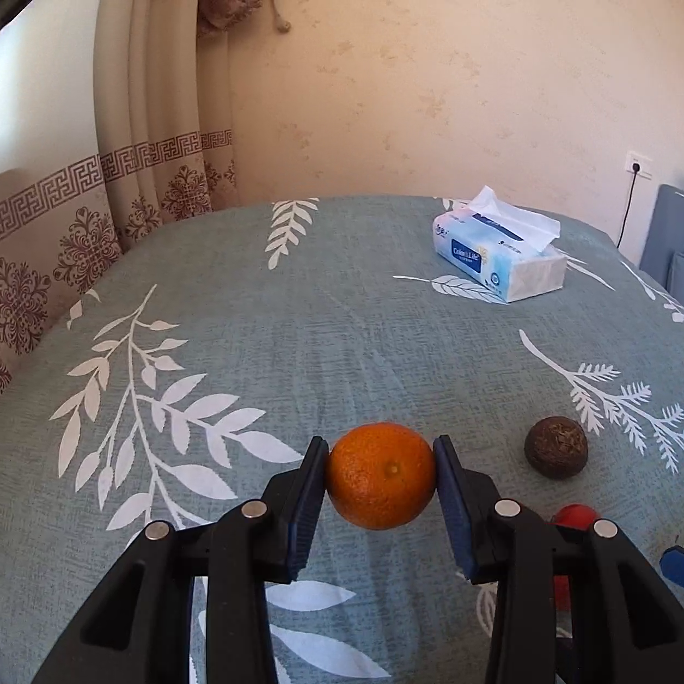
- Tell me how far into the scene the dark brown round fruit at (554, 448) sits, measured from the camera. Report lengths in centimeters. Number only.
= 16.2
- Tell me how wide the orange at (382, 465) is. Report lengths in centimeters. Number only.
= 3.7
- dist the dark brown round fruit at (554, 448) to the tissue box at (488, 251)? Report lengths in centimeters. Number only.
= 19.8
- From the camera's point of view, which is nearer: the orange at (382, 465) or the tissue box at (488, 251)?
= orange
